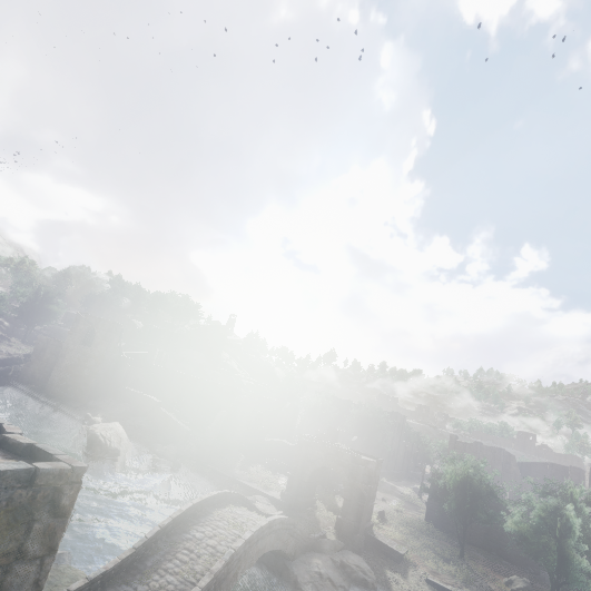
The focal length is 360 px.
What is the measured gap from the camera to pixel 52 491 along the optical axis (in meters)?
5.83

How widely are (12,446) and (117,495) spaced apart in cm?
2632

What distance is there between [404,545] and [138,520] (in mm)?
21937

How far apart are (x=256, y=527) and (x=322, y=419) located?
2487 inches

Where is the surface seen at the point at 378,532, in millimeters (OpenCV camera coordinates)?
(7444, 21543, 31077)

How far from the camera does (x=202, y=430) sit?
48384mm

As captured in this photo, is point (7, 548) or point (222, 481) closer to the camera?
point (7, 548)

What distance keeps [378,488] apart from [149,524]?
134 ft

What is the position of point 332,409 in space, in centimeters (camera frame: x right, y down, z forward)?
(775, 2510, 7591)

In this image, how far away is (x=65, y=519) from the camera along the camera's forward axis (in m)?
6.07

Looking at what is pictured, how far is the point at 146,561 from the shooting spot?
1492 centimetres

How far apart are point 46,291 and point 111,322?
128ft

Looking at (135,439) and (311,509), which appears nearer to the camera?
(311,509)

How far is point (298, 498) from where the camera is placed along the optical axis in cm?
3145

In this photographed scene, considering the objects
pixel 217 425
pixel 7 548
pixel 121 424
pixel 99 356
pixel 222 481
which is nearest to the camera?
pixel 7 548

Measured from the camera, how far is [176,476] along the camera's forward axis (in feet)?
108

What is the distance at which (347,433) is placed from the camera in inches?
2773

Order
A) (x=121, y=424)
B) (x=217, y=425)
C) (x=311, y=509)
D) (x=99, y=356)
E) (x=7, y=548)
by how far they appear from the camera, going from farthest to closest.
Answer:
(x=99, y=356) → (x=121, y=424) → (x=217, y=425) → (x=311, y=509) → (x=7, y=548)

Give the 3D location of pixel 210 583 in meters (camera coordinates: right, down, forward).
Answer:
(-3.51, 11.97, 13.78)

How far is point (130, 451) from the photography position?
34.9 metres

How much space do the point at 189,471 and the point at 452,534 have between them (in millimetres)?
29585

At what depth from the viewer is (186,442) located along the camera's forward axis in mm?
39158
